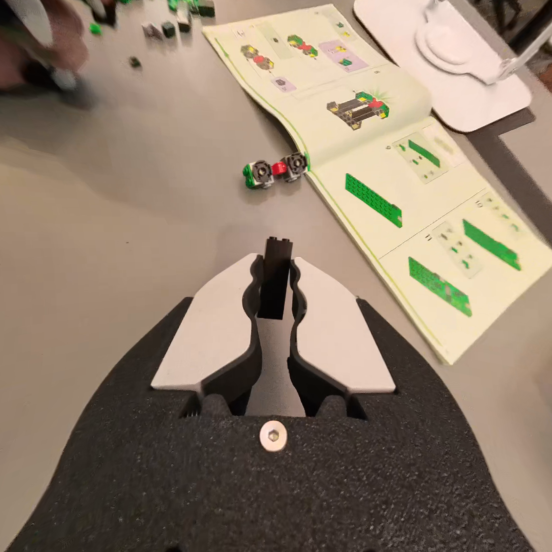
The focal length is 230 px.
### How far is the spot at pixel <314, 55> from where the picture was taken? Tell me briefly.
That's 256 mm.

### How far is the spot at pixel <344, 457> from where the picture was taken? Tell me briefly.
That's 46 mm.

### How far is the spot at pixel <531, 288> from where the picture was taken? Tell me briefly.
That's 218 mm.

